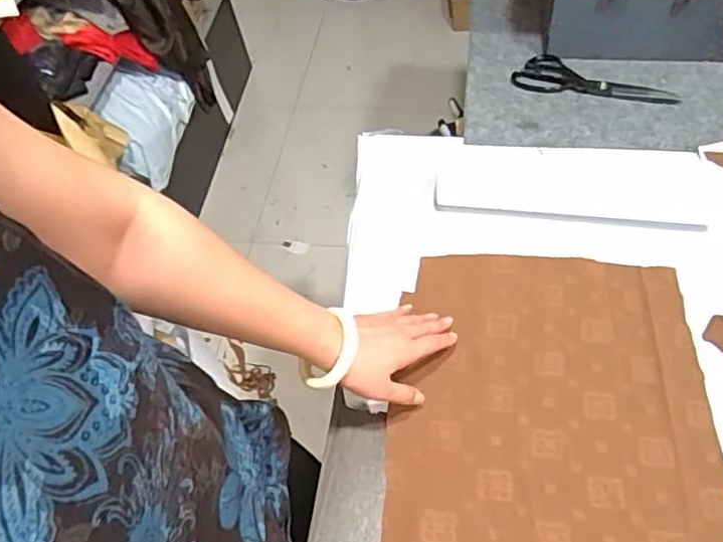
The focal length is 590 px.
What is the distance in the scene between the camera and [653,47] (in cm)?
92.9

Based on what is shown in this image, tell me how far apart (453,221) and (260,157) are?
145.9 cm

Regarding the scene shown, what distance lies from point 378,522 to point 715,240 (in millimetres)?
548

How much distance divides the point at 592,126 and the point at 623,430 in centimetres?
47.7

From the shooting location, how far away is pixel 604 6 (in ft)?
2.896

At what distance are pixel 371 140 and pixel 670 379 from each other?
53.7 cm

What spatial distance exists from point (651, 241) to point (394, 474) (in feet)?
1.467

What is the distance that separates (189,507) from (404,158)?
2.180 ft

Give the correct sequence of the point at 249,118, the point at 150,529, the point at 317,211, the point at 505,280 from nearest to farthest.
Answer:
the point at 150,529 → the point at 505,280 → the point at 317,211 → the point at 249,118

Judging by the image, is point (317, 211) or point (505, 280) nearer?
point (505, 280)

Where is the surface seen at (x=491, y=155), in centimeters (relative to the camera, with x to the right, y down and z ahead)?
(19.5, -17.4, 87.1)

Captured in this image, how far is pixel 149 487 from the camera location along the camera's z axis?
23.7 centimetres

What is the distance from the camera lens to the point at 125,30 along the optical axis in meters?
1.441

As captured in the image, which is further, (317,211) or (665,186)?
(317,211)

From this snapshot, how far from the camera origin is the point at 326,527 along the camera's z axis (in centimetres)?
60.2

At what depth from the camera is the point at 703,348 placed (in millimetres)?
657

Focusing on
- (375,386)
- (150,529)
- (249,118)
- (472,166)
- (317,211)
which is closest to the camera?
(150,529)

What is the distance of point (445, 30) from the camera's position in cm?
225.7

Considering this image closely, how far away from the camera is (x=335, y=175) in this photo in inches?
80.74

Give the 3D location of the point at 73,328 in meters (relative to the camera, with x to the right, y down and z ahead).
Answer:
(-0.098, 0.020, 0.215)

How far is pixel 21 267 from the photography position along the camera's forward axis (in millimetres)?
207

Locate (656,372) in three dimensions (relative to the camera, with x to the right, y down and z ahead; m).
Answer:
(0.337, 0.116, 0.644)

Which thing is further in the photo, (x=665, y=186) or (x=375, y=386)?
(x=665, y=186)
